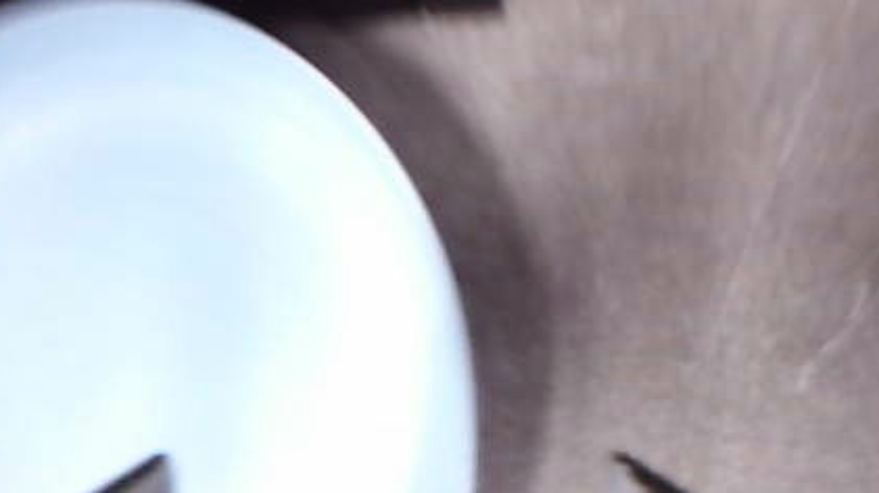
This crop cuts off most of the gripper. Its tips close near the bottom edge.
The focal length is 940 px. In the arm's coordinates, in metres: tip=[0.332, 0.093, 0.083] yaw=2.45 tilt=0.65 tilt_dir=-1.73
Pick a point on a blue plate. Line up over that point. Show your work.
Blue plate: at (105, 362)
Going straight down, the gripper lands at: (512, 474)
Gap right in the picture ~ -0.108 m
Gap up in the picture ~ 0.026 m
Picture right, in the arm's axes = (cos(yaw), sin(yaw)) = (cos(2.45), sin(2.45)) = (-0.770, 0.638)
Picture up, in the arm's axes = (-sin(yaw), cos(yaw)) = (-0.638, -0.770)
Move = gap right * picture right + gap up * picture up = -0.108 * (-0.770, 0.638) + 0.026 * (-0.638, -0.770) = (0.067, -0.089) m
New position = tip + move = (0.332, 0.093) + (0.067, -0.089) = (0.399, 0.004) m
Distance to move = sqrt(0.067**2 + (-0.089)**2) = 0.111 m
Already lined up (within 0.02 m)? 0.111 >= 0.02, so no
